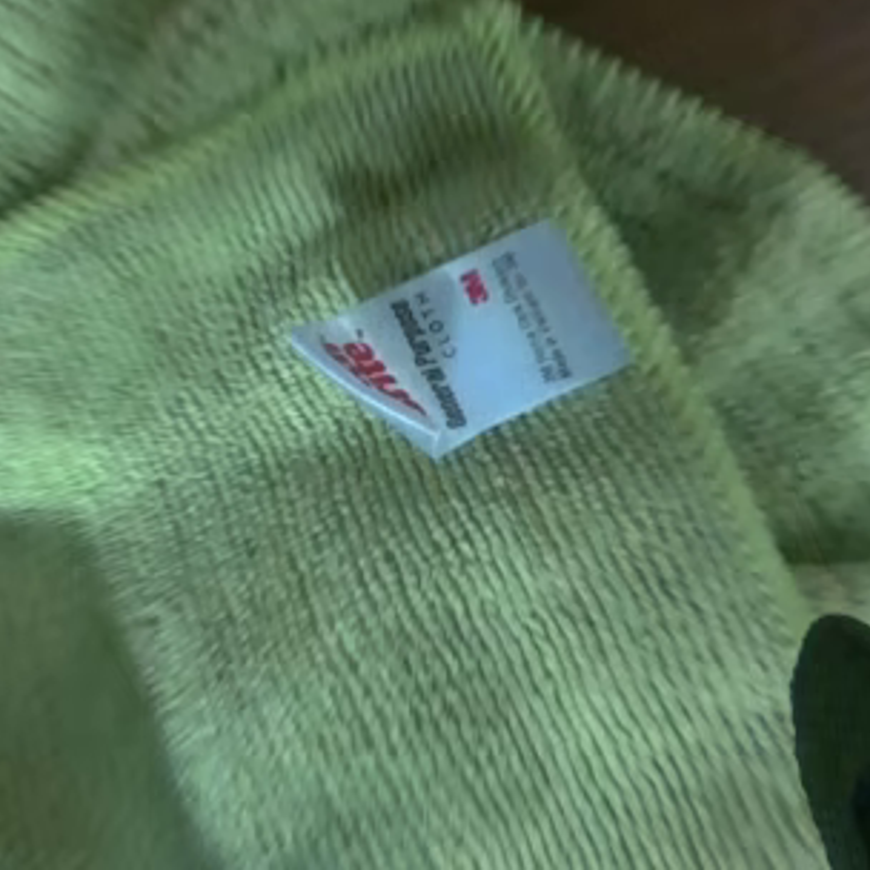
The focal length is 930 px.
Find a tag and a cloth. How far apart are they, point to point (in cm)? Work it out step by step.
Tag: at (487, 339), depth ≈ 11.1 cm
Cloth: at (93, 113), depth ≈ 12.4 cm
Offset across the image ≈ 5.9 cm
Depth offset = 12.4 − 11.1 = 1.3 cm
Total distance = √(offset across the image² + depth offset²) = √(5.9² + 1.3²) = 6.0 cm
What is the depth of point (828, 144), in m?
0.125
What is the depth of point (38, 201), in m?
0.124
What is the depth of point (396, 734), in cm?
11.0
